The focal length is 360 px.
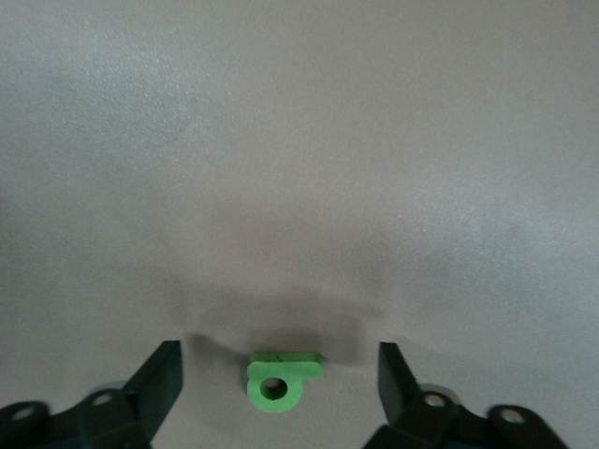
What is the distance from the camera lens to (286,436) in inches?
6.54

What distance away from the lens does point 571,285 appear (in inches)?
6.22

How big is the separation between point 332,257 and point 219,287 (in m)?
0.050

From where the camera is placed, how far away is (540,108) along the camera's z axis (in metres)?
0.148

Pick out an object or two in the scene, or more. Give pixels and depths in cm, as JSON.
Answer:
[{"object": "green loop-and-stem letter", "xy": [278, 379], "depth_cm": 16.2}]

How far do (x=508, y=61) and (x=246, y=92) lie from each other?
10.6 cm

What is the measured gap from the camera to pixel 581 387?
165 millimetres

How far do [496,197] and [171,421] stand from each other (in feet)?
0.571

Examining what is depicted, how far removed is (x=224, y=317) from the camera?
158 mm

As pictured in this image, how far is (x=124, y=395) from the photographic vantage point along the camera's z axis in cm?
11.1

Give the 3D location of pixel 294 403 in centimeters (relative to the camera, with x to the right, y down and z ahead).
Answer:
(-0.4, 7.7, 15.9)

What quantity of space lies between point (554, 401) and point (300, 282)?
0.130 metres

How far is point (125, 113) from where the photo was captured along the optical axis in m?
0.146

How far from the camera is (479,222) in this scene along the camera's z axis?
0.504 ft

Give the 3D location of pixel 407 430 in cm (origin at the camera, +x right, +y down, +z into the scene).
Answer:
(2.6, 5.0, 8.9)
